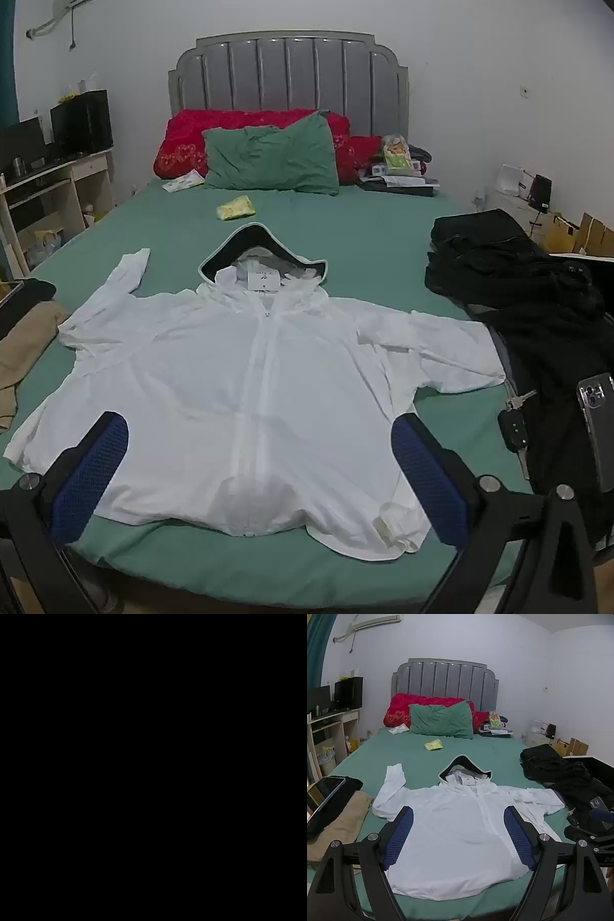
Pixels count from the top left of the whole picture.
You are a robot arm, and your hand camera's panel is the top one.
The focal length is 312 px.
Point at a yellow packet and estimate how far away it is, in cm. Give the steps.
Pixel: (235, 208)
Edge pixels: (216, 213), (252, 204)
Apparent size = √((252 - 216)² + (213 - 204)²) = 37 px
Physical size ≈ 11.8 cm
Distance from the camera = focal length × physical size / apparent size = 312 × 11.8 / 37 = 99.5 cm
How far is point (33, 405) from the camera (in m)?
0.383
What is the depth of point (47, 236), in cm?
146.2
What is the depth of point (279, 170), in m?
1.142
